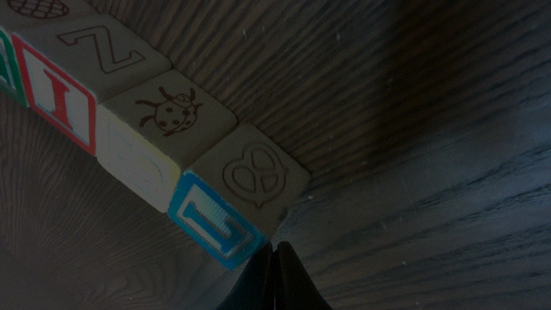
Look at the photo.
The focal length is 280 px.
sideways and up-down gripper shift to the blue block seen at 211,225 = 0.7 inches left, 0.7 inches up
